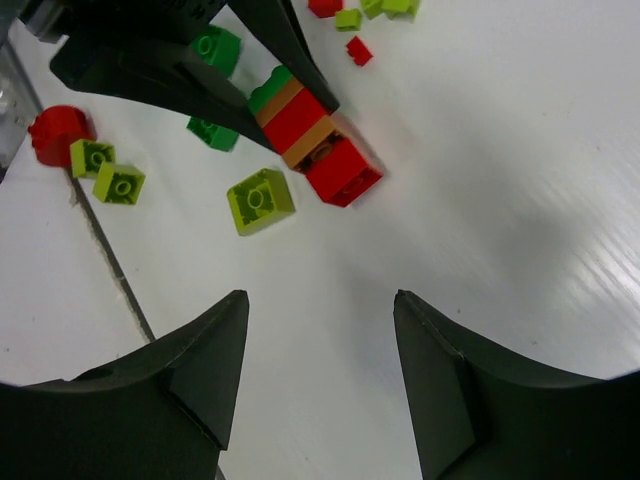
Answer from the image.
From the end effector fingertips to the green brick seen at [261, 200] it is 13.4 centimeters.
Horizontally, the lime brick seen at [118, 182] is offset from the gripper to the left.
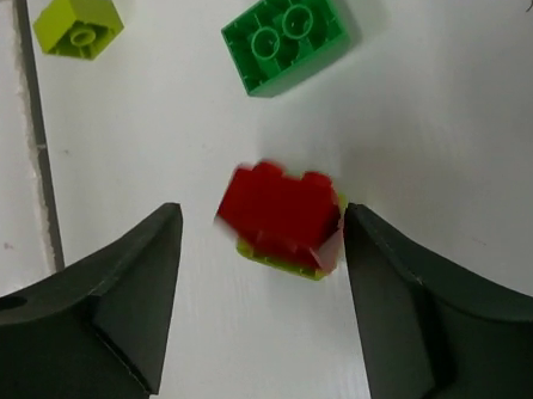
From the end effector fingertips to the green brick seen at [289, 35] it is 7.3 centimeters.
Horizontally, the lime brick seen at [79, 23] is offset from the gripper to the left.
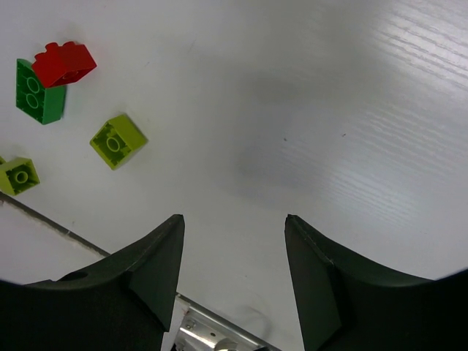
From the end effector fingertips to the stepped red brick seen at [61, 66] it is 18.1 centimeters.
